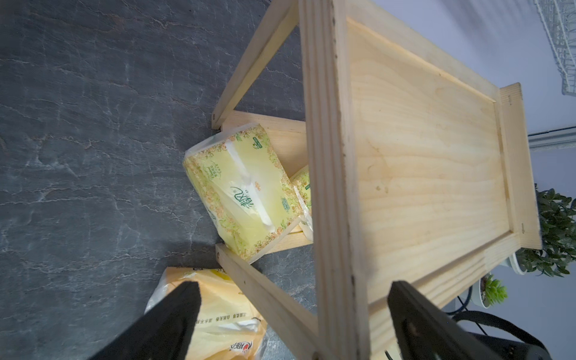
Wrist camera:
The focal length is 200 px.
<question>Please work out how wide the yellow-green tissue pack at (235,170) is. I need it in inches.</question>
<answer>Around 3.8 inches.</answer>
